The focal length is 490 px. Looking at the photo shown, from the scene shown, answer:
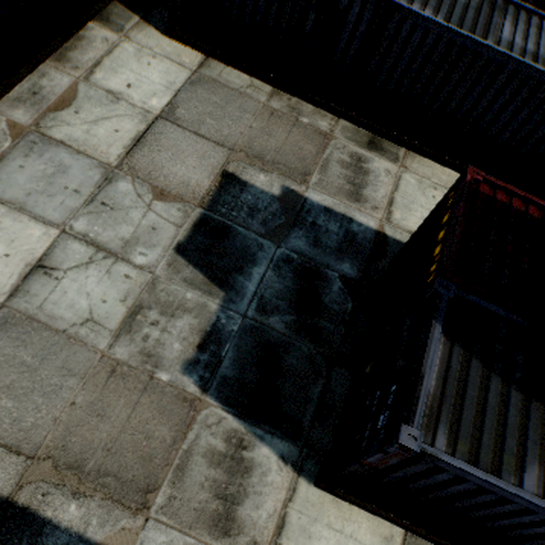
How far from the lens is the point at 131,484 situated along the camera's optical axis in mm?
7216

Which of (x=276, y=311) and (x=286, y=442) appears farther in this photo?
(x=276, y=311)

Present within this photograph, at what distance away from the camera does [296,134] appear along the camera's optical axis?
12713 millimetres

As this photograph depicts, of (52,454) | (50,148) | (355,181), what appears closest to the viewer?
(52,454)

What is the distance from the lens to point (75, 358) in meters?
8.10

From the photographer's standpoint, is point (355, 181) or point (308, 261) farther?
point (355, 181)

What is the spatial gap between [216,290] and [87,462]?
3.94m

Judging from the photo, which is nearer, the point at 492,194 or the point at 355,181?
the point at 492,194

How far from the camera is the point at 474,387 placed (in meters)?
6.35

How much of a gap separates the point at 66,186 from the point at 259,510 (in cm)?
736

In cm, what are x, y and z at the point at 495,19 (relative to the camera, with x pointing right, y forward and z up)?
(506, 1210, 572)

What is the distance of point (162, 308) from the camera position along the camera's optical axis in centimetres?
906

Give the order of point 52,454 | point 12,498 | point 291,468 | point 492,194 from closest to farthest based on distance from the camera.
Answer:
1. point 12,498
2. point 52,454
3. point 291,468
4. point 492,194

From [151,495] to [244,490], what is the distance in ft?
4.88

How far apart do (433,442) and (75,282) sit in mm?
6668

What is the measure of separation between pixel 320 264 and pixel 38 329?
5.74m

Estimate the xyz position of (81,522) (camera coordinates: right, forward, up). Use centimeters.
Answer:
(-284, 675, -372)

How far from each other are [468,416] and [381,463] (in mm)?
1235

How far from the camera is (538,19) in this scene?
12670 millimetres

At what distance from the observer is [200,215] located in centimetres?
1051

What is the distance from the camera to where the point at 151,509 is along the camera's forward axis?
7.10 meters

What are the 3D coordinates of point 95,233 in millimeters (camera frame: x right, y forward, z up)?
(-3534, 9590, 735)

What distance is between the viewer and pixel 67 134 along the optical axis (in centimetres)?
1082
